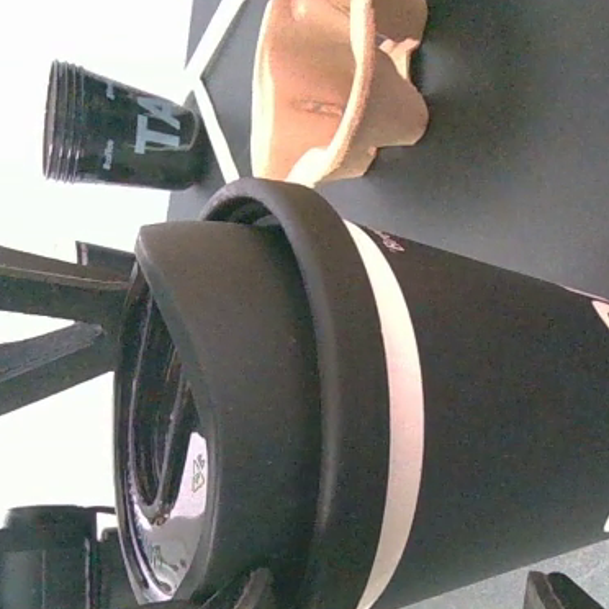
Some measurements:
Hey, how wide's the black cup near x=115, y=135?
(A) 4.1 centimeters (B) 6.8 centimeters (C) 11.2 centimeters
B
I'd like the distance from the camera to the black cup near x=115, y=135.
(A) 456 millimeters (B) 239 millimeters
A
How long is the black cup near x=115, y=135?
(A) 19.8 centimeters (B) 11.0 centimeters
B
